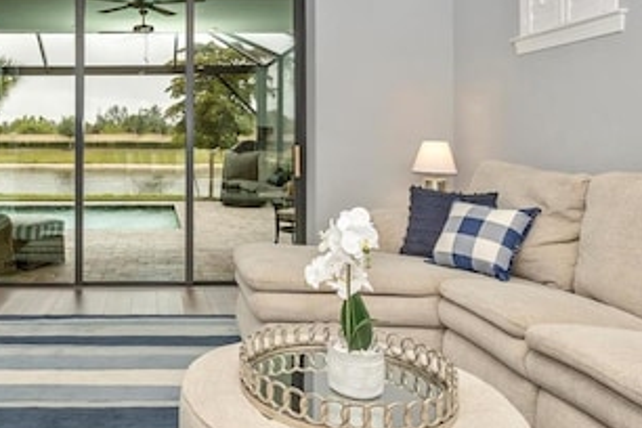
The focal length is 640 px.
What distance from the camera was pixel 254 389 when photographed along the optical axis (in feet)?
5.48

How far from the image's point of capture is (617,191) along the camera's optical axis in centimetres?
269

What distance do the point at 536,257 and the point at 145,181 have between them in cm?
290

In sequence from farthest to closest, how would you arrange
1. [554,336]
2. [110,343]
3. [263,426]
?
[110,343] > [554,336] > [263,426]

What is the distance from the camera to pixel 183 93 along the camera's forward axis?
4.68m

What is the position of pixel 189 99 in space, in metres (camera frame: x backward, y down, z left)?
(-4.68, -0.87, 1.00)

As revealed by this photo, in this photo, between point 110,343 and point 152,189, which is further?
point 152,189

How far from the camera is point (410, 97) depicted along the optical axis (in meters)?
4.55

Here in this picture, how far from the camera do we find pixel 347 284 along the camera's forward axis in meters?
1.74

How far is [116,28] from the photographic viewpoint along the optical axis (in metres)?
4.56

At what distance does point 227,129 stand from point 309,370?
10.5 ft

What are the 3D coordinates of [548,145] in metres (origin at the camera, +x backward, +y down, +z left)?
(-3.61, -0.39, -1.21)

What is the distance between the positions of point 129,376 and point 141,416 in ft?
1.46

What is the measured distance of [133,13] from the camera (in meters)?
4.59

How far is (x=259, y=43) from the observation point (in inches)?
189

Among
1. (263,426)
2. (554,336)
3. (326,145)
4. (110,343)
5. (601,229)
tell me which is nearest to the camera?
(263,426)

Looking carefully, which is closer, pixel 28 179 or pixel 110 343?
pixel 110 343

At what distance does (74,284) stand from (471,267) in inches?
118

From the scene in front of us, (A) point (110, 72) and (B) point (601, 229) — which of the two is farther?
(A) point (110, 72)

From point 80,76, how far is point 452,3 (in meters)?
2.76

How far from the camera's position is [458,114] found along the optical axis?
4547mm

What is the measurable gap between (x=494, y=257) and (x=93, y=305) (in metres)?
2.59

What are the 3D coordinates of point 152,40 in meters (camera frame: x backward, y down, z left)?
(-4.62, -1.32, 1.29)
